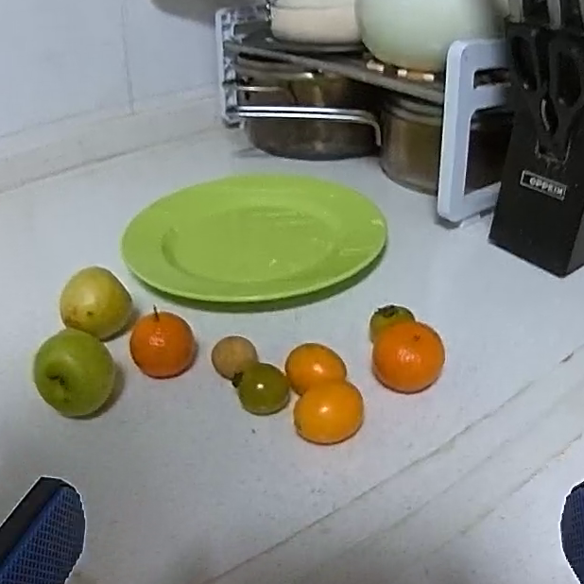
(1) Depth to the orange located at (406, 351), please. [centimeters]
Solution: Roughly 32.9 cm
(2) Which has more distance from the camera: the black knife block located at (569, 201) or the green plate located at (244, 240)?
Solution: The green plate
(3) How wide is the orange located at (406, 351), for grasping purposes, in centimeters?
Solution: Roughly 4.2 cm
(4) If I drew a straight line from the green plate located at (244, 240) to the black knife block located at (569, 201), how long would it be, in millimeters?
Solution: Roughly 270 mm
